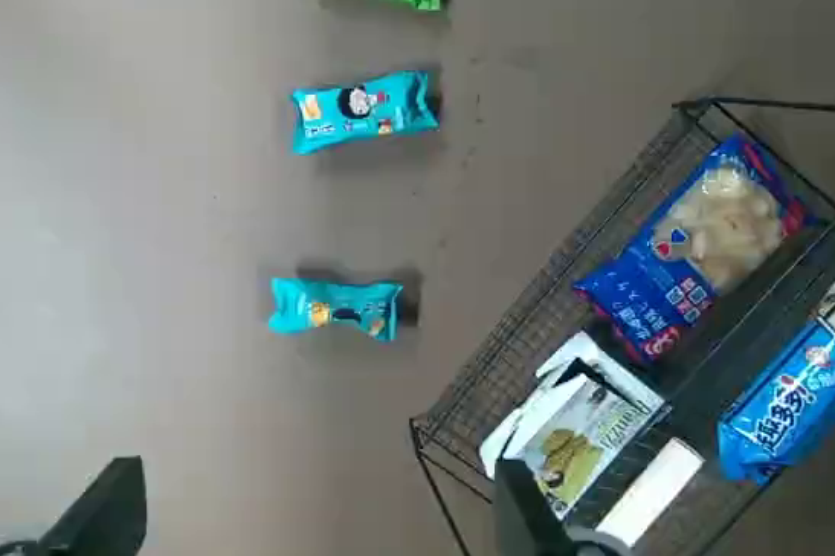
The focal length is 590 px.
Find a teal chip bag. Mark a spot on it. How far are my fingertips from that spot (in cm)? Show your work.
Where the fingertips would meet: pixel (323, 463), depth: about 15.6 cm
Teal chip bag: pixel (304, 303), depth: about 53.6 cm
Ahead = object depth - fingertip depth = 53.6 - 15.6 = 38.0 cm
Right of the fingertips: about -3.8 cm
Down from the fingertips: about -1.2 cm
Distance = sqrt(ahead^2 + right^2 + down^2) = sqrt(38.0^2 + (-3.8)^2 + (-1.2)^2) = 38.2 cm
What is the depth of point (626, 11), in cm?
53.1
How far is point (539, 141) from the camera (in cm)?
55.1
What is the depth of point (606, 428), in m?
0.534
